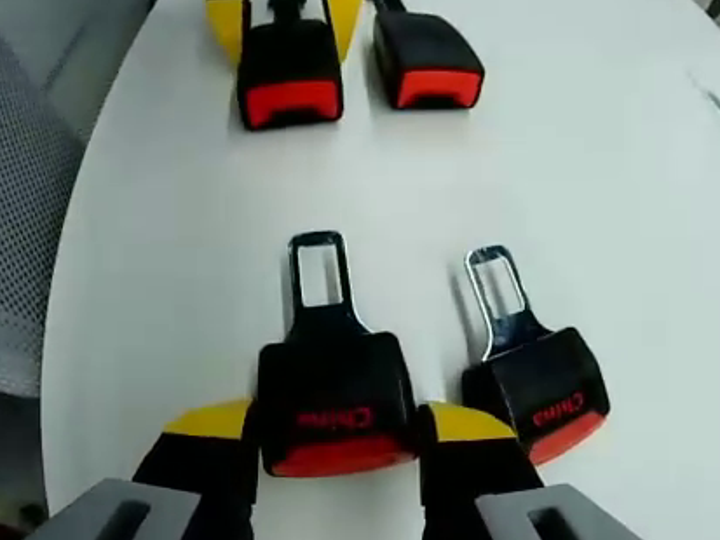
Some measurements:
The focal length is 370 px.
please estimate depth for pixel (122, 478)
(in inches) A rough figure will do. Format: JSON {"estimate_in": 5}
please estimate depth for pixel (457, 220)
(in inches) A rough figure will do. Format: JSON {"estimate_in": 7}
please estimate depth for pixel (335, 497)
(in inches) A rough figure will do. Format: JSON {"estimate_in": 5}
please estimate depth for pixel (236, 262)
(in inches) A rough figure will do. Format: JSON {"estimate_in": 6}
please estimate depth for pixel (567, 389)
(in inches) A rough figure will do. Format: JSON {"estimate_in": 5}
please estimate depth for pixel (225, 20)
(in inches) A rough figure will do. Format: JSON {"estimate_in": 6}
Please report the distance between the lens and pixel (536, 398). (in inches) A rough figure will do. Format: JSON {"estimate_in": 4}
Distance, pixel (236, 262) to pixel (225, 20), in inches? A rough figure will do. Format: JSON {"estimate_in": 5}
